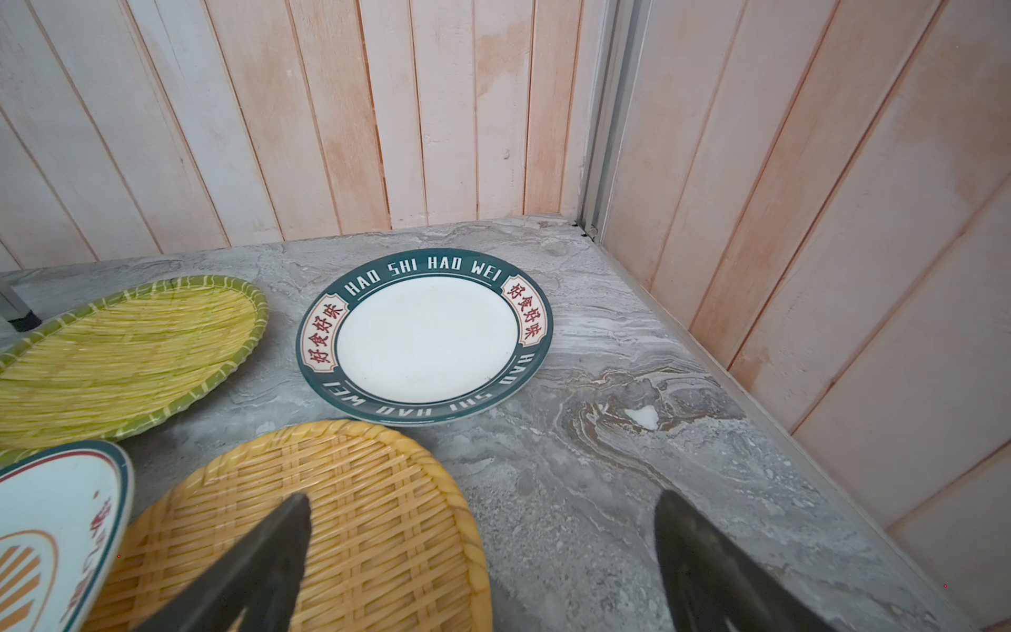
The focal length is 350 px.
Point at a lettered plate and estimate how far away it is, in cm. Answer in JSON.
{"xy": [426, 334], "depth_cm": 31.9}
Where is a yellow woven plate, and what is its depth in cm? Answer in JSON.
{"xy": [131, 356], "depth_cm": 28.8}
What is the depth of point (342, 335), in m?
0.307
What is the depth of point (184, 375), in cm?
26.7
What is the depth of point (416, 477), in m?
0.200
